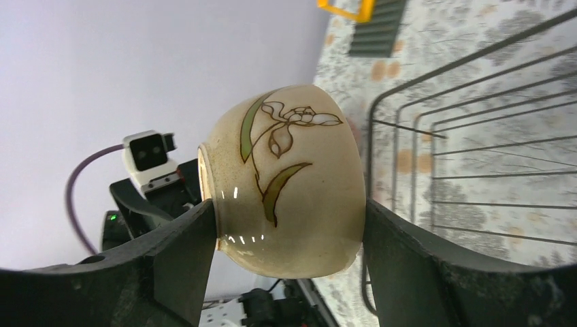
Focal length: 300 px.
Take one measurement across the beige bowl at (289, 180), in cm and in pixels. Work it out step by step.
Physical size ~ 9.3 cm
Edges: (260, 94), (306, 278)
Size in pixels = sqrt((306 - 260)**2 + (278 - 94)**2) = 190 px
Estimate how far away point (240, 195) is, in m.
0.129
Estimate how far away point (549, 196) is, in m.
0.281
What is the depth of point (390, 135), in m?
0.486
